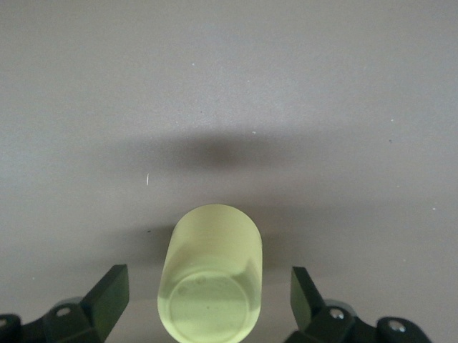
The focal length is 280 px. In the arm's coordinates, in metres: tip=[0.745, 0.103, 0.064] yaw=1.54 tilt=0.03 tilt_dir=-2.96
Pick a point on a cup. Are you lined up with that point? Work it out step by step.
Cup: at (211, 271)
Where the gripper would land: (212, 273)
Error right in the image ≈ 0.001 m
Error up in the image ≈ 0.009 m
Image right, in the arm's axes = (cos(yaw), sin(yaw)) = (cos(1.54), sin(1.54)) = (0.031, 1.000)
Image up, in the arm's axes = (-sin(yaw), cos(yaw)) = (-1.000, 0.031)
Move = error right × image right + error up × image up = 0.001 × (0.031, 1.000) + 0.009 × (-1.000, 0.031) = (-0.009, 0.001) m
Goal = tip + move = (0.745, 0.103) + (-0.009, 0.001) = (0.736, 0.104) m
Length of the move = √((-0.009)² + 0.001²) = 0.009 m
Lined up (within 0.02 m)? 0.009 < 0.02, so yes
